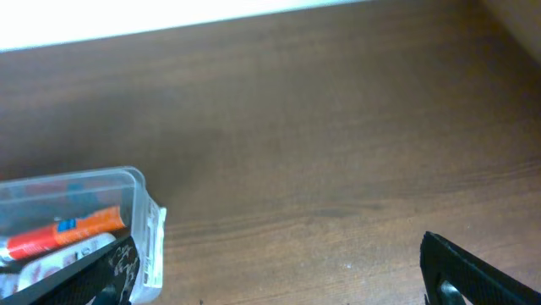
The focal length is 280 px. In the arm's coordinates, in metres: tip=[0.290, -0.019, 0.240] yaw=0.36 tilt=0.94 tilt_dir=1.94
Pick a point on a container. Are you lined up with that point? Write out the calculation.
Container: at (42, 200)
Where the gripper would land if lowered vertically: (269, 288)
Error right in the image ≈ -0.251 m
Error up in the image ≈ 0.082 m
Image right, in the arm's axes = (cos(yaw), sin(yaw)) = (cos(0.36), sin(0.36)) = (0.936, 0.352)
Image up, in the arm's axes = (-sin(yaw), cos(yaw)) = (-0.352, 0.936)
Move = error right · image right + error up · image up = -0.251 · (0.936, 0.352) + 0.082 · (-0.352, 0.936) = (-0.264, -0.012) m
Target = tip + move = (0.290, -0.019) + (-0.264, -0.012) = (0.026, -0.031) m
Length of the move = √((-0.264)² + (-0.012)²) = 0.264 m
Lined up (within 0.02 m)? 0.264 ≥ 0.02, so no
